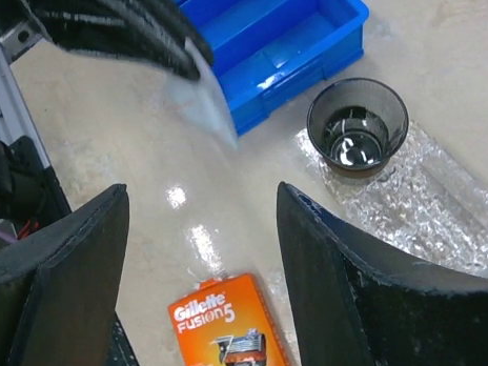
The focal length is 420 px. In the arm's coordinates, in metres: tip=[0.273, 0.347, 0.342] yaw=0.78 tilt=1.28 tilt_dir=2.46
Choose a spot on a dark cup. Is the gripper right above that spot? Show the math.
Dark cup: at (359, 118)
Spot straight below the gripper: (306, 267)
Gap right in the image: about 0.069 m
Gap up in the image: about 0.137 m
Image right, in the arm's axes = (cos(yaw), sin(yaw)) = (cos(0.78), sin(0.78)) = (0.711, 0.703)
Image up, in the arm's axes = (-sin(yaw), cos(yaw)) = (-0.703, 0.711)
Move = gap right * image right + gap up * image up = 0.069 * (0.711, 0.703) + 0.137 * (-0.703, 0.711) = (-0.047, 0.146) m
New position = tip + move = (0.273, 0.347) + (-0.047, 0.146) = (0.226, 0.493) m
Distance to move = sqrt((-0.047)^2 + 0.146^2) = 0.153 m
Lined up (within 0.02 m)? 0.153 >= 0.02, so no
